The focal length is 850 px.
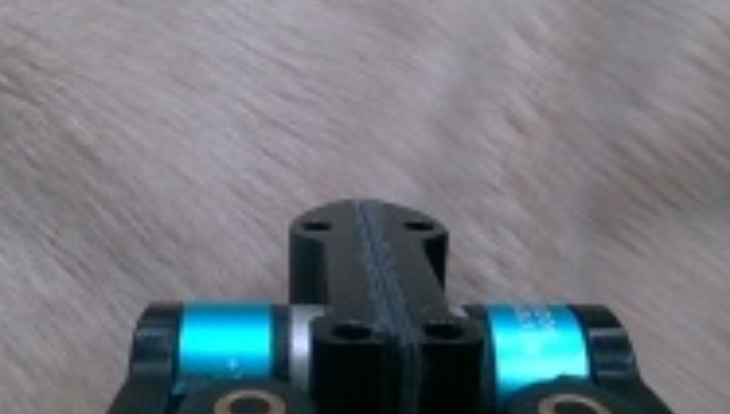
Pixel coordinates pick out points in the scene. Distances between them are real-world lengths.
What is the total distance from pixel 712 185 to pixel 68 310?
10.3 cm

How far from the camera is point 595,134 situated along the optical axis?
0.476ft

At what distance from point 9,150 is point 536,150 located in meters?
0.084

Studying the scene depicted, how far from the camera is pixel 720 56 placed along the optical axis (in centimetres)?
15.9

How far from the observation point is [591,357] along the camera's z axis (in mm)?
83

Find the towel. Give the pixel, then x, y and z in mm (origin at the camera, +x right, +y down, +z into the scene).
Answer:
(626,21), at (47, -34, 161)

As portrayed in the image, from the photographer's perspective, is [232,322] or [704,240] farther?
[704,240]

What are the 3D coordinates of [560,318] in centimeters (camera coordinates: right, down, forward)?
(1.9, 1.1, 8.6)

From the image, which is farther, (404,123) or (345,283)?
(404,123)

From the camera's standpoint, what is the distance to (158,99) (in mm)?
136

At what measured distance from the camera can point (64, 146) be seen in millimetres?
129

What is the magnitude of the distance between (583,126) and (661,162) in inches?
0.53

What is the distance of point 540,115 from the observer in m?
0.146

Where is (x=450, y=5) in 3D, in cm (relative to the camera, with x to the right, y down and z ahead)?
(1.5, -3.6, 15.7)

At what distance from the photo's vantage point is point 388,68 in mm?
146

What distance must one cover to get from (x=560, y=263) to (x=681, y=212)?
0.023m

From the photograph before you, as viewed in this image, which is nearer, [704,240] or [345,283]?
[345,283]

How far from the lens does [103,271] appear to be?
0.119 meters
